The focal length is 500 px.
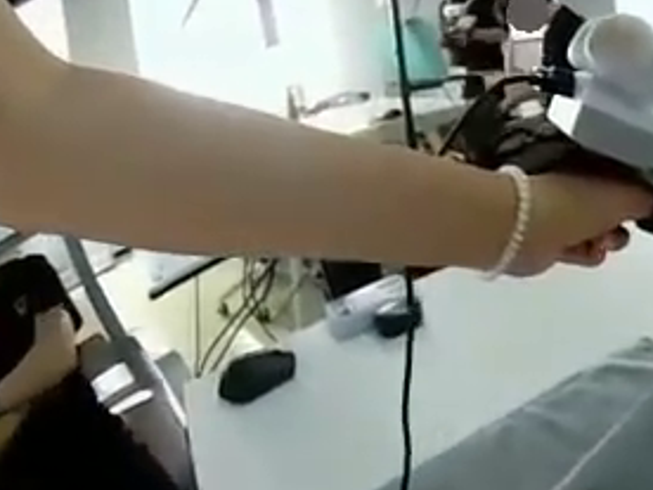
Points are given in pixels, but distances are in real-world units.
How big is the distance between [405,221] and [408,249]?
0.014m

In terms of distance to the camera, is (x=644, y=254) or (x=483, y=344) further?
(x=644, y=254)

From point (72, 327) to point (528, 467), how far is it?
92.0 cm

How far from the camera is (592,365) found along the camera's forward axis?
0.421m

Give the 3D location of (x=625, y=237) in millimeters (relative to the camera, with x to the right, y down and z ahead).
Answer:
(173, -9, 256)

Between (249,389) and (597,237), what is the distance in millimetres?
417

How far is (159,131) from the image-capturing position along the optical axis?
0.615 feet

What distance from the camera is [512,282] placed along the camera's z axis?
611 millimetres

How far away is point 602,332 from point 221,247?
16.81 inches

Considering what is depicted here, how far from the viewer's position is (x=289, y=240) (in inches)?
8.20

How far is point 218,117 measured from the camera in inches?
7.79

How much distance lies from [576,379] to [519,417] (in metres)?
0.073

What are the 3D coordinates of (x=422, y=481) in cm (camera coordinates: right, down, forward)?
(7.0, 18.9, 36.5)

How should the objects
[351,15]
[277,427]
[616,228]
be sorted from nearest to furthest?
[616,228], [277,427], [351,15]

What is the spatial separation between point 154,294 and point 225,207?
52.1cm

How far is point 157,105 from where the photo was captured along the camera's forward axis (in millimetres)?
190

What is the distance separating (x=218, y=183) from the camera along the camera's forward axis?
0.636 ft

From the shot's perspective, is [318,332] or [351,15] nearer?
[318,332]

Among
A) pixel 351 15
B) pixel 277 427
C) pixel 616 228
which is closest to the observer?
pixel 616 228

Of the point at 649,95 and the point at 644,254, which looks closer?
the point at 649,95

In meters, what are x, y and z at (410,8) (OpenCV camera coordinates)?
(0.258, -0.923, 1.783)

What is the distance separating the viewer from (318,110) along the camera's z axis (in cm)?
335.5

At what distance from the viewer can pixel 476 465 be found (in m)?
0.362
